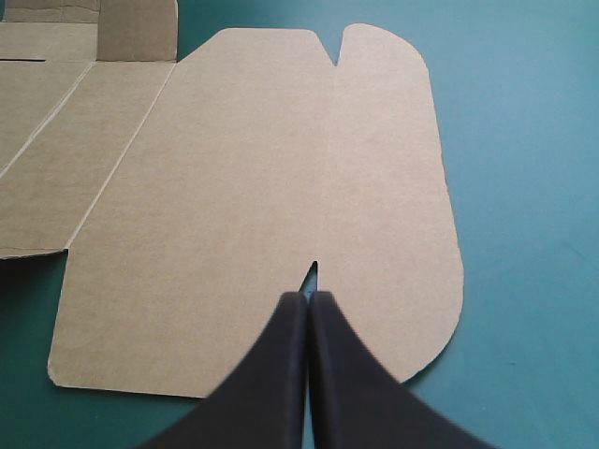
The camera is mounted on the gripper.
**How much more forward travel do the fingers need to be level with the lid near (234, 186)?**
Around 23.2 centimetres to go.

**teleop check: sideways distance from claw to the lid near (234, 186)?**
It's 5.1 centimetres to the left.

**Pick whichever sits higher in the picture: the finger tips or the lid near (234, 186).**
In the picture, the lid near (234, 186) appears higher than the finger tips.

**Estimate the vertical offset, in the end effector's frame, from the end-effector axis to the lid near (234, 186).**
Move the gripper 4.0 centimetres down.

